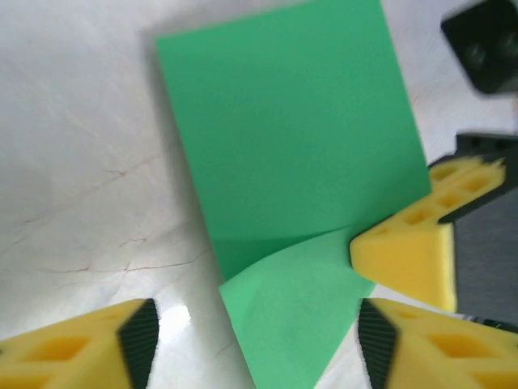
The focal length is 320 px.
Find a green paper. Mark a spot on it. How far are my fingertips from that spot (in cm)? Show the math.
Where the fingertips would meet: at (257, 315), depth ~ 9.3 cm
Green paper: at (292, 305), depth ~ 13.7 cm
Forward = object depth - fingertip depth = 13.7 - 9.3 = 4.4 cm
Right of the fingertips ~ 1.6 cm
Down from the fingertips ~ 1.3 cm
Total distance = sqrt(forward**2 + right**2 + down**2) = sqrt(4.4**2 + 1.6**2 + 1.3**2) = 4.9 cm
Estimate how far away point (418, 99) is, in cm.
28.9
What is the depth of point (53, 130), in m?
0.116
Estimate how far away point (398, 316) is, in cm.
7.7
